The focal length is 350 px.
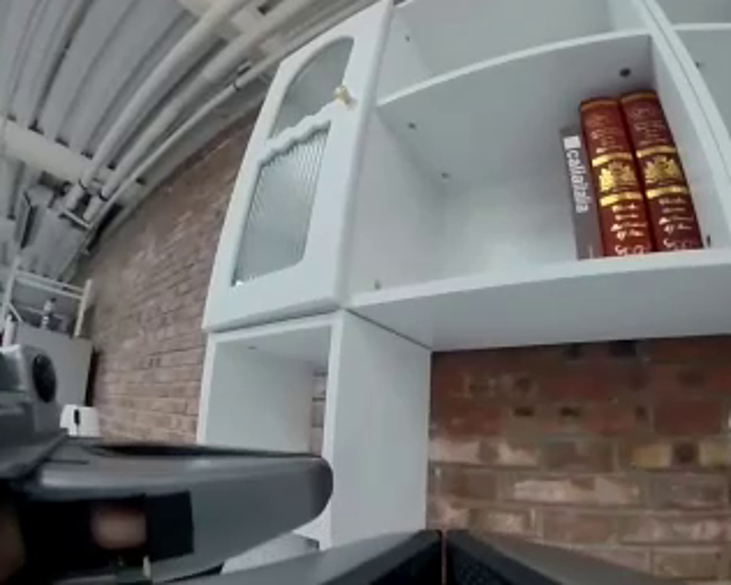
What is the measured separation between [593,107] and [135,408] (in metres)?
1.878

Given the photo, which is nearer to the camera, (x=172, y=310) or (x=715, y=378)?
(x=715, y=378)

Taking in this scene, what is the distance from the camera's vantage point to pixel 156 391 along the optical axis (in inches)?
53.44

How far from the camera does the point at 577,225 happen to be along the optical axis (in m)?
0.357

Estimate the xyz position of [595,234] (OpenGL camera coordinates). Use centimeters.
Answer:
(24.8, 7.4, -33.8)

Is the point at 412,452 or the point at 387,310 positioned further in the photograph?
the point at 412,452

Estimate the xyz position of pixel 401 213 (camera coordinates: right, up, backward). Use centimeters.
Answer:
(5.3, 12.2, -54.4)

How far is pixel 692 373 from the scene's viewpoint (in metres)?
0.370

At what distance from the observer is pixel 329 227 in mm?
438

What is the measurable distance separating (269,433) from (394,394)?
0.915 ft

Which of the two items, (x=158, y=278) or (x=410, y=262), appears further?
(x=158, y=278)

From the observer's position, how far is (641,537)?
328mm

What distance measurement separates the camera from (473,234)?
615mm

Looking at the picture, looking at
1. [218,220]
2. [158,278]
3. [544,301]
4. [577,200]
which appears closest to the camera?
[544,301]

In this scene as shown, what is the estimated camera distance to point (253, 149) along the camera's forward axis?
683 millimetres

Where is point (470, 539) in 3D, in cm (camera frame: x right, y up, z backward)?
(2.8, -7.0, -8.1)

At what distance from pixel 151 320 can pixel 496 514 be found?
65.72 inches

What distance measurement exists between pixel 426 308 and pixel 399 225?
0.186m

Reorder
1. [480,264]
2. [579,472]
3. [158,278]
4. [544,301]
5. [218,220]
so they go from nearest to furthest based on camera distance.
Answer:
1. [544,301]
2. [579,472]
3. [480,264]
4. [218,220]
5. [158,278]

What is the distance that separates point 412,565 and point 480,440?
1.722 feet

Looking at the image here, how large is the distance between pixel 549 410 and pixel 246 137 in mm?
1663

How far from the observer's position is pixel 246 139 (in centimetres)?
158.9

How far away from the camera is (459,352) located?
616mm
